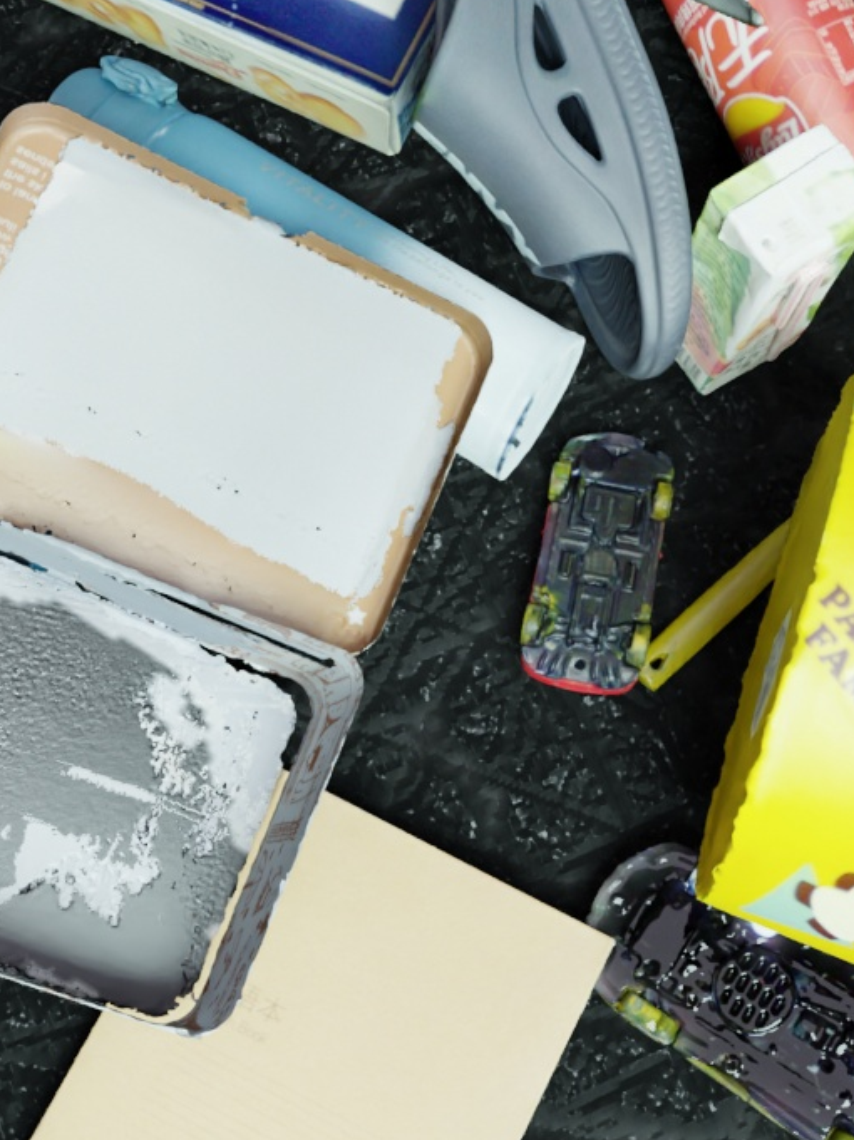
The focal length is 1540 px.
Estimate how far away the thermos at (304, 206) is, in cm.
59.1
